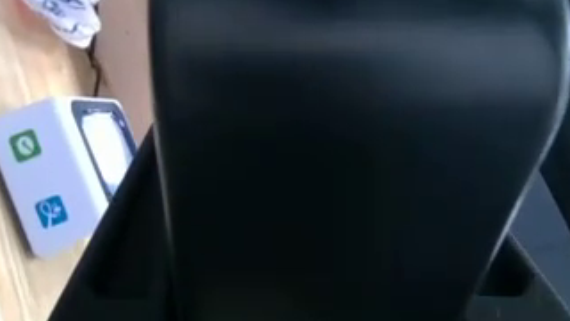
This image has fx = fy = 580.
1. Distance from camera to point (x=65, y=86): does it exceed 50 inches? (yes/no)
no
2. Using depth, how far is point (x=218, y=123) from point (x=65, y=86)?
23.0 inches
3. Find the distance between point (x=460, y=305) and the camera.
2.8 inches
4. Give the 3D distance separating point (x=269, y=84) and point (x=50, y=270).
15.7 inches
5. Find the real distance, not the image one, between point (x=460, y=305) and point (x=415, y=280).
0.3 inches
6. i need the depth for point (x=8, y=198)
15.1 inches
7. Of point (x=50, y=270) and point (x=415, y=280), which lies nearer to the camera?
point (x=415, y=280)
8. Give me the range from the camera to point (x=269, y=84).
1.9 inches
